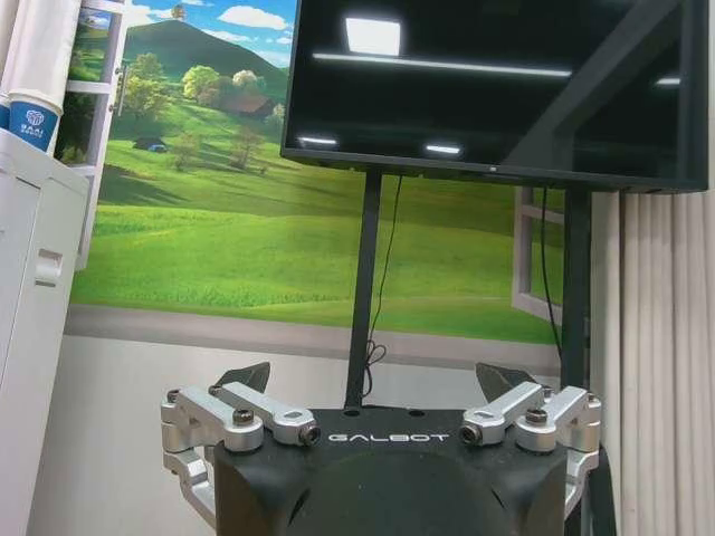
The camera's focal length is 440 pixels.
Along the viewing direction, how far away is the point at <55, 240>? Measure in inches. About 35.4 inches from the camera.
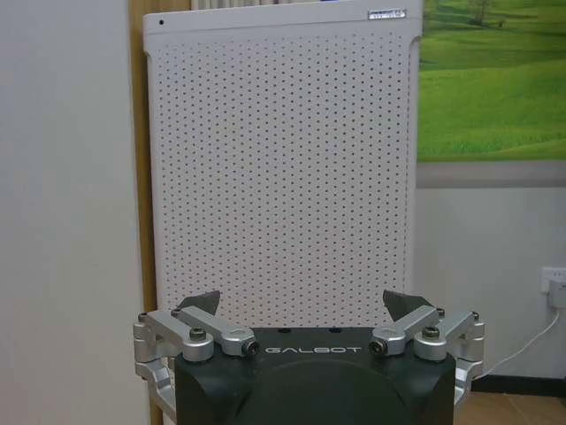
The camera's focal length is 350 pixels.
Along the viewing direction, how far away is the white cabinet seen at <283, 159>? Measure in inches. About 27.6 inches from the camera.
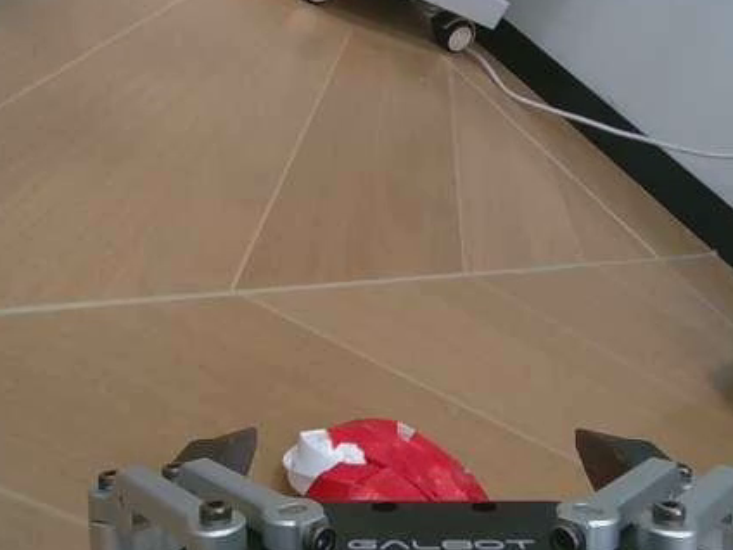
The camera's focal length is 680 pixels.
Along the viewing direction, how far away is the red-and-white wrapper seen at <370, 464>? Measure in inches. About 9.3 inches from the camera.
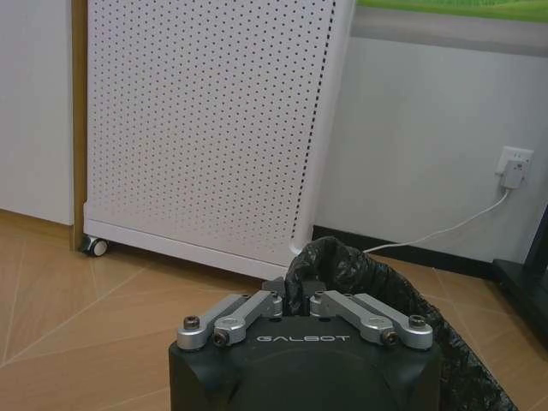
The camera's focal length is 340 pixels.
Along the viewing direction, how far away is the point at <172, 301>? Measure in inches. About 29.0 inches from the camera.
